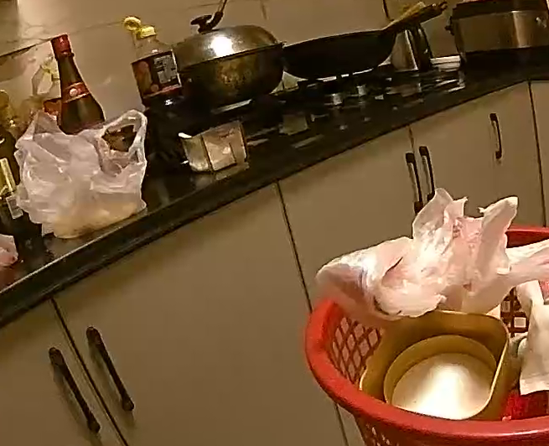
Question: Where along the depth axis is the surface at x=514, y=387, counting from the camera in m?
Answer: The depth is 0.204m.

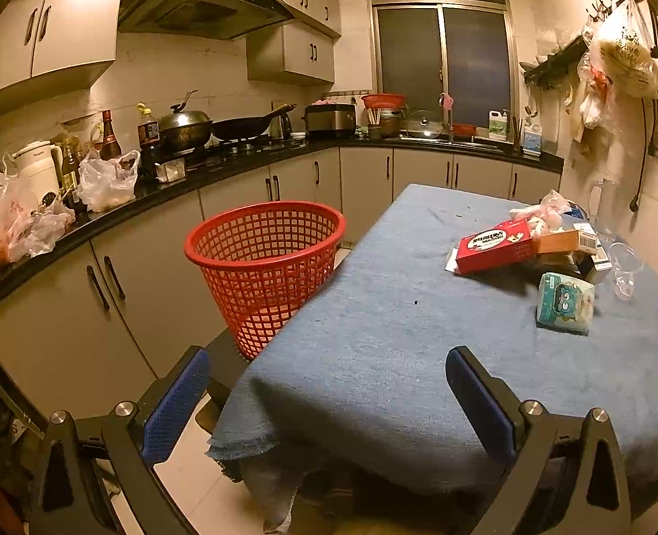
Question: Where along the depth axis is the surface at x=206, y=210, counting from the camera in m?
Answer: The depth is 0.833m.

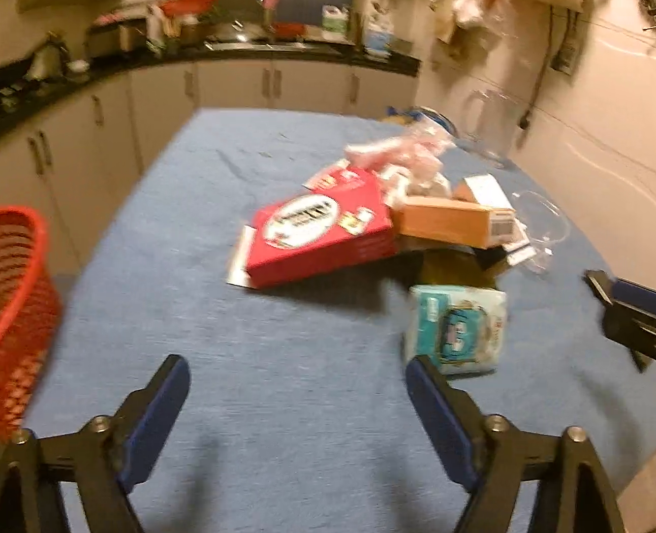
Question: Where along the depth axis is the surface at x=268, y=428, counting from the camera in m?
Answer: The depth is 0.151m.

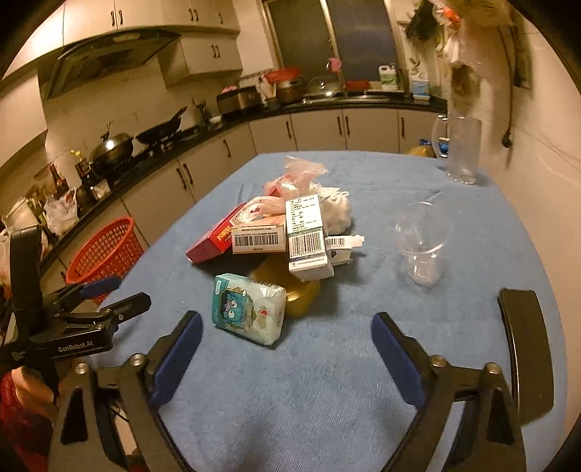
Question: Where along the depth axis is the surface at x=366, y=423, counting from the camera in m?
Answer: The depth is 0.127m.

